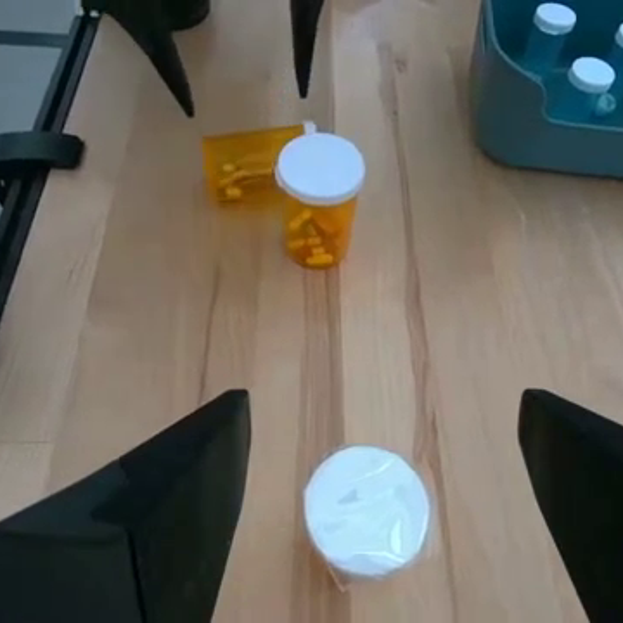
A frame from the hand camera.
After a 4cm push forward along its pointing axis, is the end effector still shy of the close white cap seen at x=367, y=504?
yes
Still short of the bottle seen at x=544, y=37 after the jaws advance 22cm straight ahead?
yes
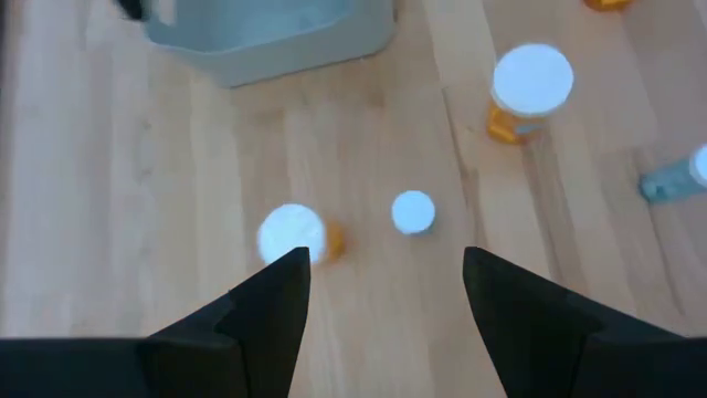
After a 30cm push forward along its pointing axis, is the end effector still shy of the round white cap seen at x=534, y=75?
no
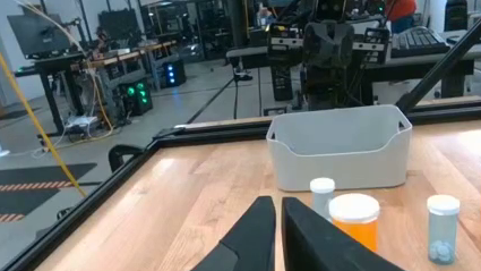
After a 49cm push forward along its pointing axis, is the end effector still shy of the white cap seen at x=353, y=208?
no
